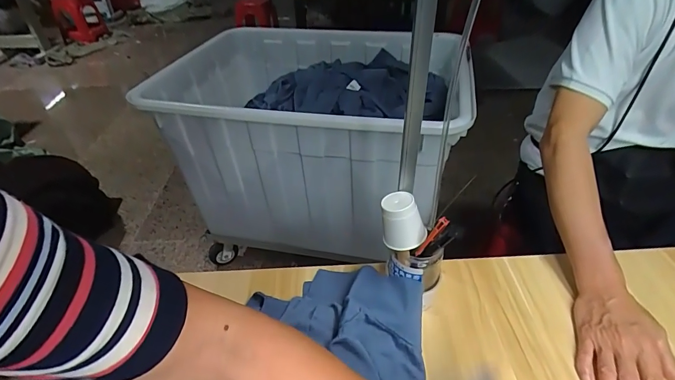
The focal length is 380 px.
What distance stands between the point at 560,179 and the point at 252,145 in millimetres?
745

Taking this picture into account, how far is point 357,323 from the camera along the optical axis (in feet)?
1.623

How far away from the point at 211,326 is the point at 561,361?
477 mm

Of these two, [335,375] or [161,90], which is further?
[161,90]

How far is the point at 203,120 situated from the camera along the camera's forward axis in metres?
1.017

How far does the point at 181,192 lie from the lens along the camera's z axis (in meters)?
1.838

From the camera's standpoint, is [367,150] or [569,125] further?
[367,150]

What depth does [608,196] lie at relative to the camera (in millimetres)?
762

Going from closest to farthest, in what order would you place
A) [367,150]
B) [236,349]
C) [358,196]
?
[236,349]
[367,150]
[358,196]

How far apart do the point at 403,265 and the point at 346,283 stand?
9.9cm

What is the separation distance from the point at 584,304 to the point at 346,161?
649 mm

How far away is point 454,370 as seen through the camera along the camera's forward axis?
1.656 feet

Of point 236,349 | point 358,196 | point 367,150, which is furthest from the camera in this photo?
point 358,196

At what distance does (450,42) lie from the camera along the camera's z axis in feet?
4.403

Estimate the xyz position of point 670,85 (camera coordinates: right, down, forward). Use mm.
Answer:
(594, -187, 672)

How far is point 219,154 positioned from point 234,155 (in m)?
0.049

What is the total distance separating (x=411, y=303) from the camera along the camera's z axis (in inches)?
19.78

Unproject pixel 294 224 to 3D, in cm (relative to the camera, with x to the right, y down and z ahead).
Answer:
(-14.8, 11.9, 128.4)

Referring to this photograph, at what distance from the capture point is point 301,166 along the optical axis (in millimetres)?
1089

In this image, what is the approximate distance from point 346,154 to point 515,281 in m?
0.543

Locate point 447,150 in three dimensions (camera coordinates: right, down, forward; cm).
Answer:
(29.2, -10.4, 100.0)

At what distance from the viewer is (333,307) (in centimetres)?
54.2

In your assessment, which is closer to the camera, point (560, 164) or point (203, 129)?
point (560, 164)
